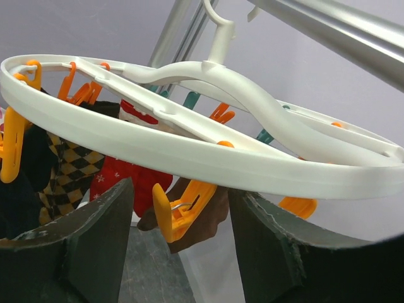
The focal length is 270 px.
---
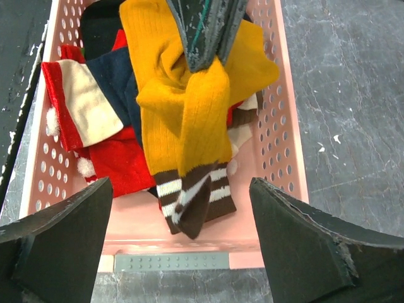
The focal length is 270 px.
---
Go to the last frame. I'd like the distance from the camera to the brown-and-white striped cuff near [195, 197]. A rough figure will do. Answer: 16cm.
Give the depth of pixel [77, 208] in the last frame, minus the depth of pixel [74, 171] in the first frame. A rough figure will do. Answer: -33cm.
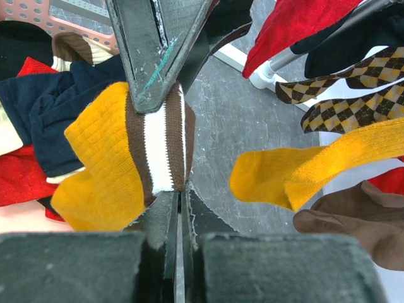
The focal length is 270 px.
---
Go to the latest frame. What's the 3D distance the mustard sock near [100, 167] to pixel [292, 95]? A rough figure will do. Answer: 45cm.
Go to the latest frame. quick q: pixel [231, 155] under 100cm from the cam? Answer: Yes.
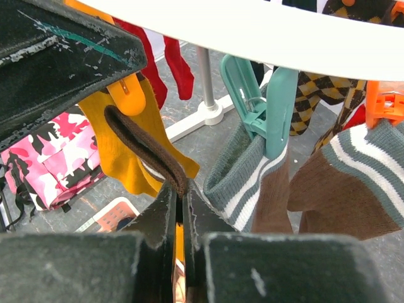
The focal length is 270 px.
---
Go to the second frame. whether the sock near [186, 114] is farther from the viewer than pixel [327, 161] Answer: No.
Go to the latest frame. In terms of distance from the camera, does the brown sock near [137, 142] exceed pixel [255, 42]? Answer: Yes.
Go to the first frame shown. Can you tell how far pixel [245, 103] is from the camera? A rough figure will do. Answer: 21cm.
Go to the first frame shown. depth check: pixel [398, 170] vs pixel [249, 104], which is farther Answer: Pixel [249, 104].
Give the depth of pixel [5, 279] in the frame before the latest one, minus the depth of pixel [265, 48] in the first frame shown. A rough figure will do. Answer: -54cm.
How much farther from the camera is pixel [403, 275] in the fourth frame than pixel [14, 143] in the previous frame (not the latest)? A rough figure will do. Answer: 17cm.
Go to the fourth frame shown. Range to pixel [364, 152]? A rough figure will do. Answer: 18cm.
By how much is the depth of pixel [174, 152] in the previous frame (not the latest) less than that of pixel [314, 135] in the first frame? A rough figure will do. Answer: 4cm.
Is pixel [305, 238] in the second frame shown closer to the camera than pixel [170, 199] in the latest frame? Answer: Yes.
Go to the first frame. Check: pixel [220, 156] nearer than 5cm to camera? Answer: No.
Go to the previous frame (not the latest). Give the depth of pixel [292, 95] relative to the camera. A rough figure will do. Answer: 53cm.
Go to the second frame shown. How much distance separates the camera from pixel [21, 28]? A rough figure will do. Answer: 31cm.
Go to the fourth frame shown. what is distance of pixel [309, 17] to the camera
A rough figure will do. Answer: 8cm.
